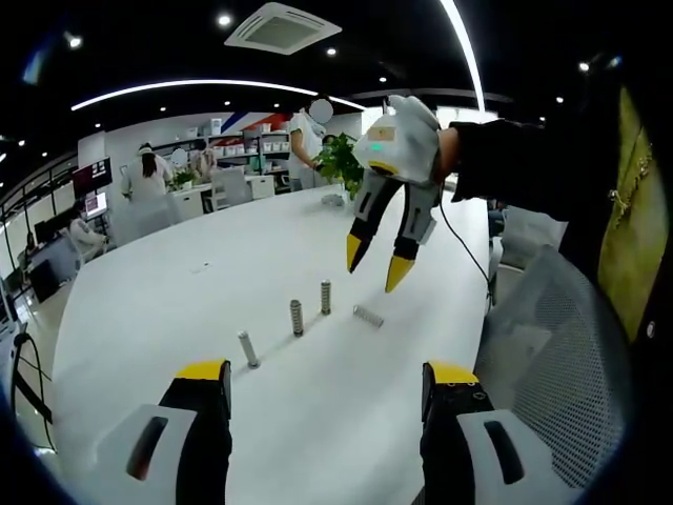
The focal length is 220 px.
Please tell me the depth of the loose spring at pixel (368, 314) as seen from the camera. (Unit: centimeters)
34 cm.
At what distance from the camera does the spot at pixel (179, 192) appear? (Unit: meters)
2.62 m.
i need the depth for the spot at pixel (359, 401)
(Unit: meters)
0.21 m.
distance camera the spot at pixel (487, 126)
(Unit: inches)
8 in.
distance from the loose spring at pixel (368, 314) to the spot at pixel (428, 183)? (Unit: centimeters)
21 cm.
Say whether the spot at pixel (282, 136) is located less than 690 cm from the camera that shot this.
Yes.
